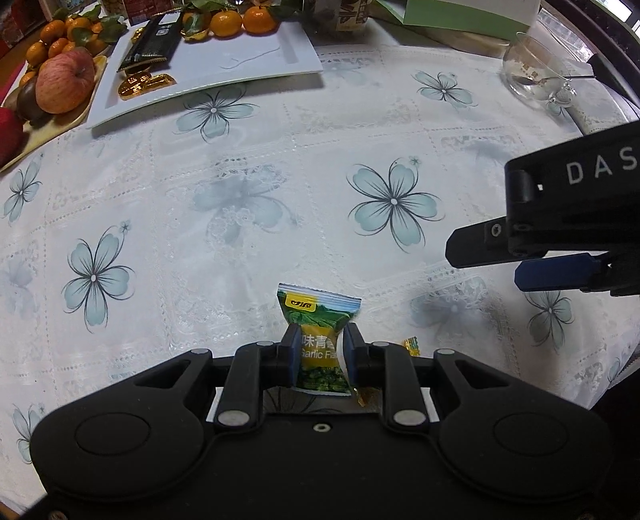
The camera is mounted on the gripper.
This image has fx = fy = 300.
viewer distance to point <214, 83> (metres): 0.226
viewer distance to point <323, 97> (metres): 0.258
viewer distance to point <102, 357> (metres): 0.170
